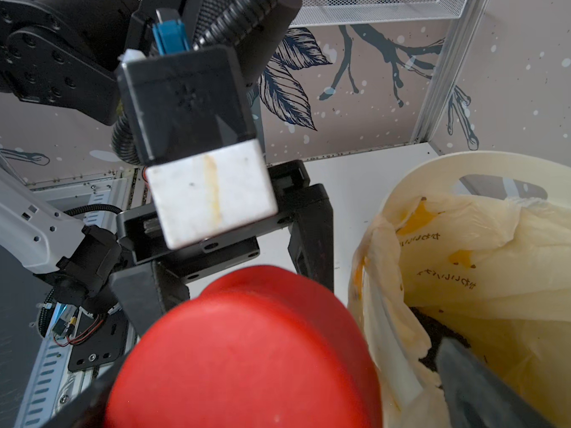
To reach the yellowish bag liner at (502, 169), the hand has to go right.
Looking down the gripper's axis, the fingertips are behind the yellowish bag liner at (502, 169) by 20.5 cm.
